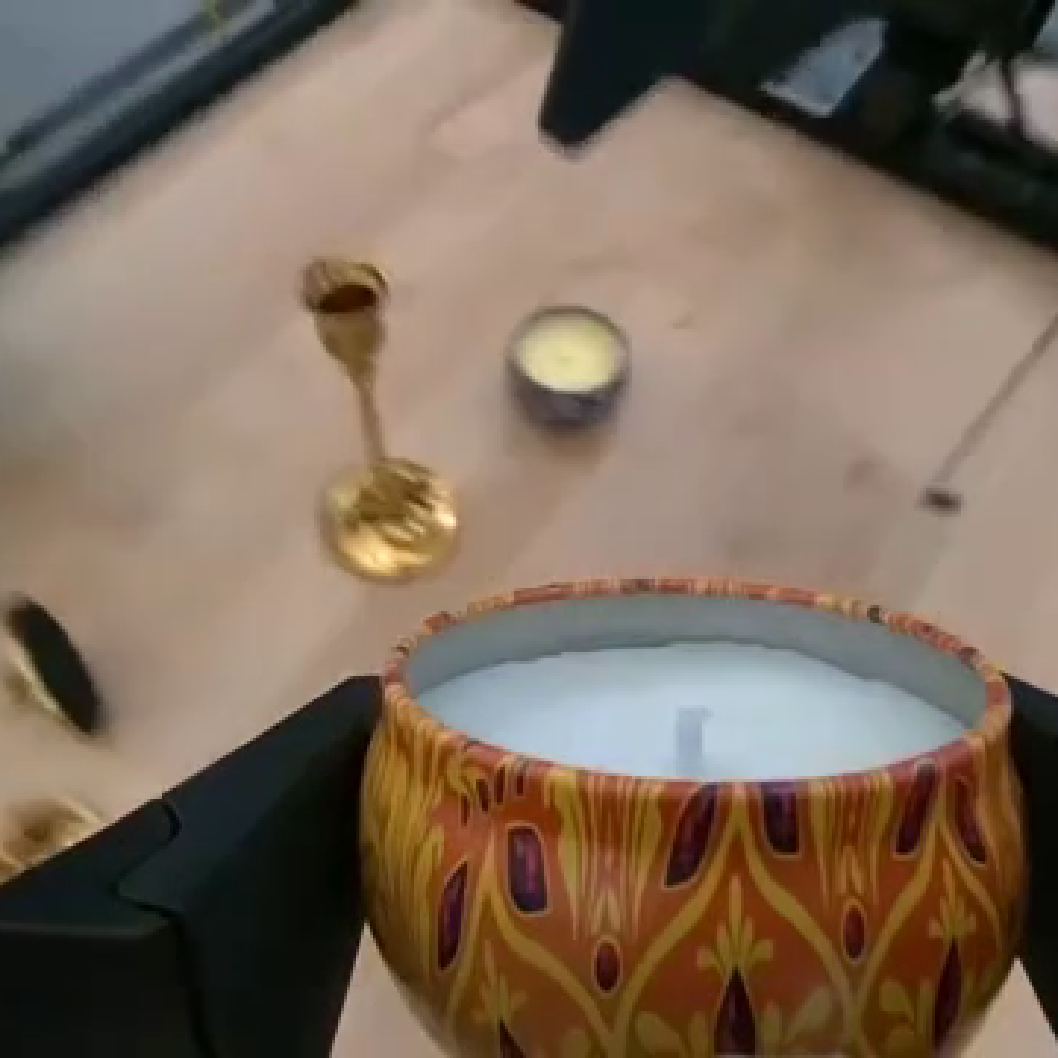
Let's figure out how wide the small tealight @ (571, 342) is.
For the small tealight @ (571, 342), the width is 2.4 in.
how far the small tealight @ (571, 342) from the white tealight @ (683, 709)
A straight line from the small tealight @ (571, 342) to the white tealight @ (683, 709) would be 16.3 in long.
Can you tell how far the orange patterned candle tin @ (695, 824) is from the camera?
The range from the camera to the orange patterned candle tin @ (695, 824) is 2.5 in.
